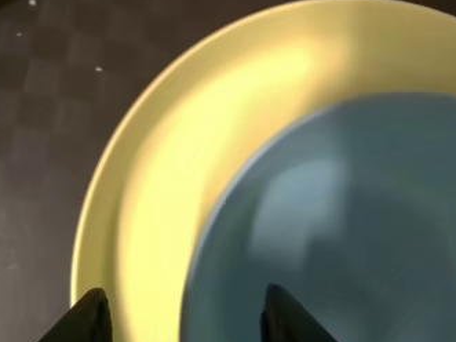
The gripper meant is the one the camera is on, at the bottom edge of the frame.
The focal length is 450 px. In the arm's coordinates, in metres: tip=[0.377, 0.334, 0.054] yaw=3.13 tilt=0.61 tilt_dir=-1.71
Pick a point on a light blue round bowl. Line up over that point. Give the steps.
Light blue round bowl: pixel (409, 210)
Going straight down, the gripper lands at: (162, 295)
Gap right in the picture ≈ 0.084 m
Gap up in the picture ≈ 0.029 m
Picture right, in the arm's axes = (cos(yaw), sin(yaw)) = (cos(3.13), sin(3.13)) = (-1.000, 0.012)
Picture up, in the arm's axes = (-sin(yaw), cos(yaw)) = (-0.012, -1.000)
Move = gap right × picture right + gap up × picture up = 0.084 × (-1.000, 0.012) + 0.029 × (-0.012, -1.000) = (-0.084, -0.028) m
Goal = tip + move = (0.377, 0.334) + (-0.084, -0.028) = (0.293, 0.306) m
Distance to move = √((-0.084)² + (-0.028)²) = 0.089 m
Lined up already (within 0.02 m)? 0.089 ≥ 0.02, so no
